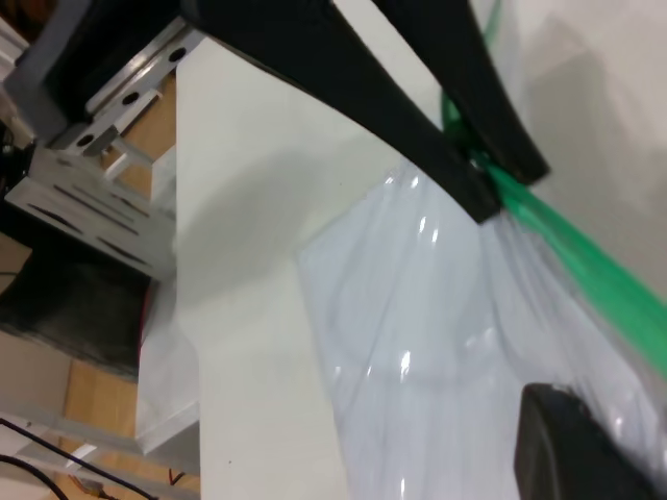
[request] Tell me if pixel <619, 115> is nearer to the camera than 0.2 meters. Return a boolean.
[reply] False
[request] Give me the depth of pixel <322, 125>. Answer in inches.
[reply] 17.8 inches
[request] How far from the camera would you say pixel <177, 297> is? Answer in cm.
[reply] 49.6 centimeters
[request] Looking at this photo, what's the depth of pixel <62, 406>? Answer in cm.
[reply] 227.0 centimeters
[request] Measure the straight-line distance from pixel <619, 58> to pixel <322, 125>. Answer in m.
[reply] 0.205 meters
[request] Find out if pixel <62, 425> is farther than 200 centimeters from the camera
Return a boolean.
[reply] False
